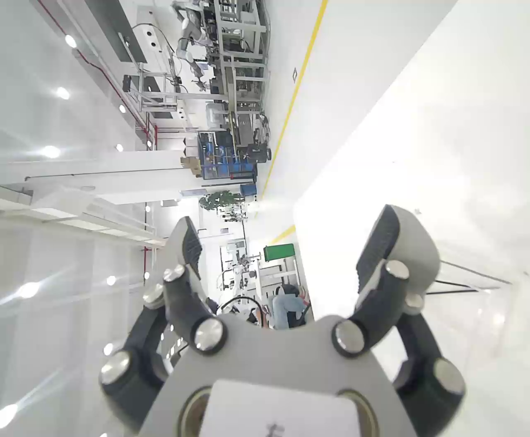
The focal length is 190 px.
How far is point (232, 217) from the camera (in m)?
6.66
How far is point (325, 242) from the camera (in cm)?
50.3
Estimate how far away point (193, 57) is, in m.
3.25
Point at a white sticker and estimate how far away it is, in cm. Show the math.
Position in the image: (240, 409)
Endpoints: (206, 408), (356, 408)
Size in the image = 356 − 206 = 150 px
Physical size ≈ 3.7 cm
Distance = focal length × physical size ÷ size in the image = 190 × 3.7 ÷ 150 = 4.7 cm
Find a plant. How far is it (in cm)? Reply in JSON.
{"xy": [212, 200], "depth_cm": 607.5}
